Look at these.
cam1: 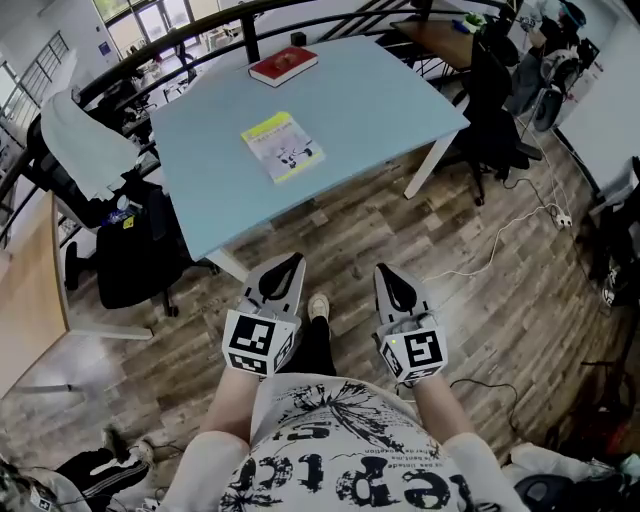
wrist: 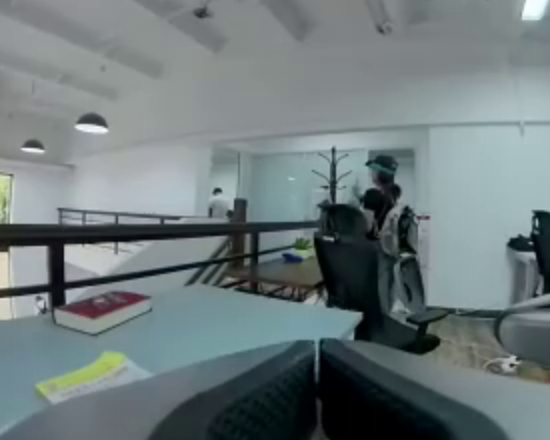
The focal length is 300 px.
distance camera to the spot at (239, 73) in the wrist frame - 4.51 m
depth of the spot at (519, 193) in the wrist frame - 2.73 m
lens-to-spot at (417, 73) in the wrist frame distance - 3.25 m
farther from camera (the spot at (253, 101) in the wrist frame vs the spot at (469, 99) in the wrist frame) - The spot at (253, 101) in the wrist frame
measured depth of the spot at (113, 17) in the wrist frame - 3.51 m
